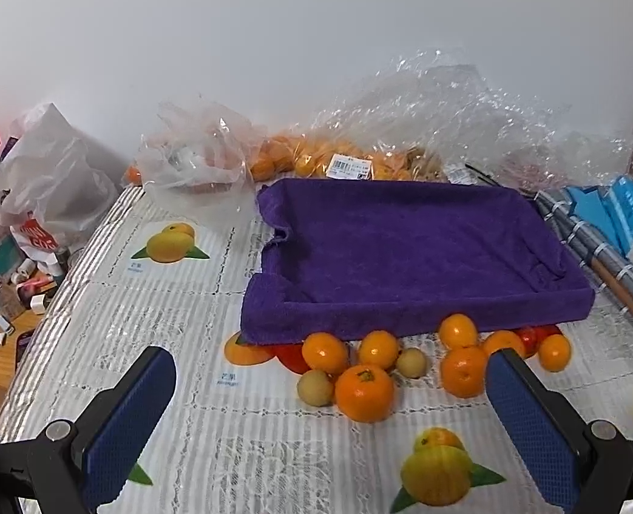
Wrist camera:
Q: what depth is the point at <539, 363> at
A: about 29 centimeters
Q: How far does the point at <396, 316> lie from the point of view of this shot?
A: about 30 centimeters
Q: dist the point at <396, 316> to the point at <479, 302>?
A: about 8 centimeters
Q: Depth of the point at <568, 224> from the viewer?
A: about 40 centimeters
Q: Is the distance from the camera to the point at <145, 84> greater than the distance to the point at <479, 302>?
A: yes
